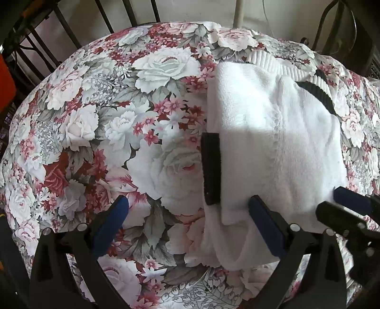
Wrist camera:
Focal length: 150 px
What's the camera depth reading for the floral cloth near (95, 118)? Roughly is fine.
172 mm
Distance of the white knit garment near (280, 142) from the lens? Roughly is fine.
116 mm
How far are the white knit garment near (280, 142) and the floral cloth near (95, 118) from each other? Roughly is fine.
228 mm
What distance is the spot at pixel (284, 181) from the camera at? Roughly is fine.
108 mm
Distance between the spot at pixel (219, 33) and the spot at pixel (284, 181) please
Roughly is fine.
267 mm
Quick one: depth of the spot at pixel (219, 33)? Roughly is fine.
197 mm
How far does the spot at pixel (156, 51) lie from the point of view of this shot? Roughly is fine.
194 mm
